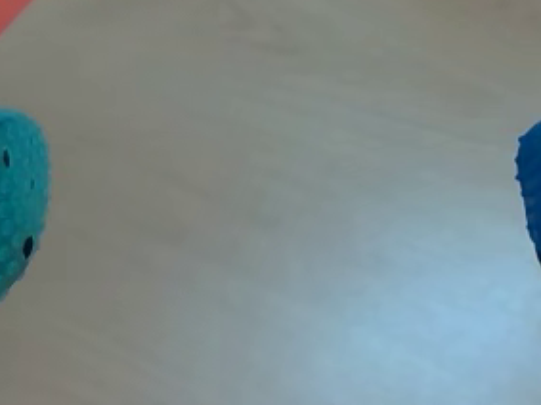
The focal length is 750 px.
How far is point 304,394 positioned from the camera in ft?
1.122

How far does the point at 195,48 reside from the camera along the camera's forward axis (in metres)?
0.429

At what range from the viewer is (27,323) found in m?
0.346

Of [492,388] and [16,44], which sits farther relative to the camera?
[16,44]

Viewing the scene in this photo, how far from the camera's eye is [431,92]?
432 mm

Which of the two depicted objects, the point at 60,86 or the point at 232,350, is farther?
the point at 60,86

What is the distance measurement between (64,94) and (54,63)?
21mm

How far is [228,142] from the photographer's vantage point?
1.316 ft

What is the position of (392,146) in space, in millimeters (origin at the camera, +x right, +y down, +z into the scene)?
(68, -31, 411)

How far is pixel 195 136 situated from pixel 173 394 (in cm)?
13.3

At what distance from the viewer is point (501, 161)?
41.4 centimetres

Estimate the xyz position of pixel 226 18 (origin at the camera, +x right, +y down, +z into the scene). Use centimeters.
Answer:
(-2.6, -11.0, 44.2)

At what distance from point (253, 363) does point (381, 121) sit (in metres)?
0.154

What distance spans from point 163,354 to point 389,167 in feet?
0.498

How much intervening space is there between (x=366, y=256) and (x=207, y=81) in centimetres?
13.2

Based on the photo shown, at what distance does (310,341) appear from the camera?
35.4cm

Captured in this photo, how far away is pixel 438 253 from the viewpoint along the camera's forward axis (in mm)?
382

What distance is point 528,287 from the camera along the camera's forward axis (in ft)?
1.240

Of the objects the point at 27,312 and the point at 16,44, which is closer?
the point at 27,312

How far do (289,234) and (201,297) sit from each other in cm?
5.4

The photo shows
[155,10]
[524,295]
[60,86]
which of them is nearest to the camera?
[524,295]

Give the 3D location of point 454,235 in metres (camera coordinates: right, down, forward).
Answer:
(0.096, 0.017, 0.388)

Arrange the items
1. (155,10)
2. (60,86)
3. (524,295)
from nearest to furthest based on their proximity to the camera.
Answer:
(524,295), (60,86), (155,10)
